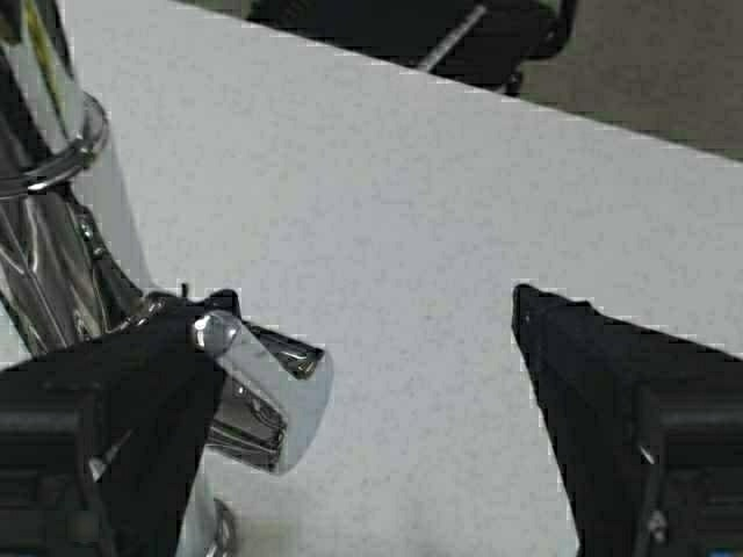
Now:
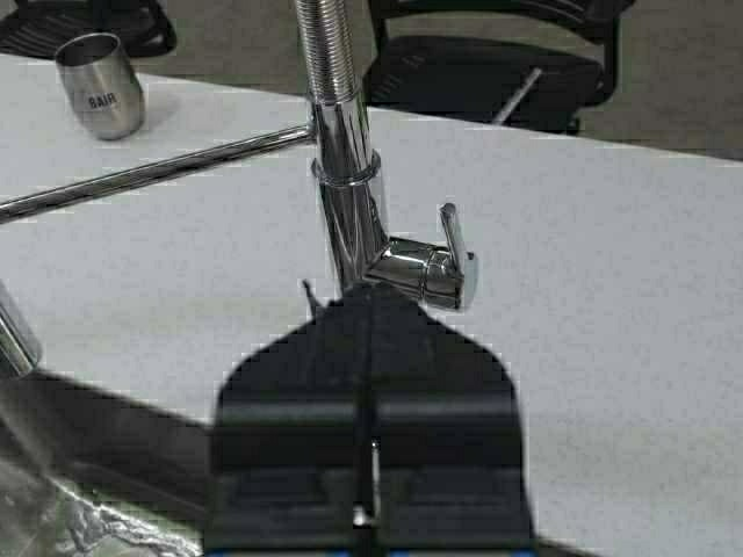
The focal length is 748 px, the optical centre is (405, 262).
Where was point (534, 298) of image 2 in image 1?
[446, 341]
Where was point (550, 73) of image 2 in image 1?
[495, 14]
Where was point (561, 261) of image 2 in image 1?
[490, 284]
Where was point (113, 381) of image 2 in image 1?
out of view
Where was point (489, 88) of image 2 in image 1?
[421, 24]
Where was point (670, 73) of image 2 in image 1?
[620, 34]
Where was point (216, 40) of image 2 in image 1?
out of view
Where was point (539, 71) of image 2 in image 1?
[482, 9]
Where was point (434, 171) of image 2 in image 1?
[326, 127]
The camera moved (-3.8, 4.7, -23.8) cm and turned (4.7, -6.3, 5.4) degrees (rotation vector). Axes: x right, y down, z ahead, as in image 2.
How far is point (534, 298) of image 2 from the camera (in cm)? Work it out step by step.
Match in image 1: (446, 341)
Lens distortion: small
With the camera's turn undone = (446, 341) rotated by (-4.7, 6.3, -5.4) degrees = (541, 397)
Parallax in y = 397 - 298 = 99 px
Pixels from centre = 397 - 262 = 135 px
Depth = (focal length × move down - pixels from centre × move ahead) / parallax = (748 × 4.7 - 135 × (-23.8)) / 99 = (3515.6 - (-3213)) / 99 = 6728.6 / 99 = 68.0 cm
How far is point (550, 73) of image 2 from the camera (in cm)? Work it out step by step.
Match in image 1: (495, 14)
Lens distortion: small
With the camera's turn undone = (495, 14) rotated by (-4.7, 6.3, -5.4) degrees = (556, 66)
Parallax in y = 66 - 73 = -7 px, too small to triangulate
Estimated depth ≈ 155.8 cm
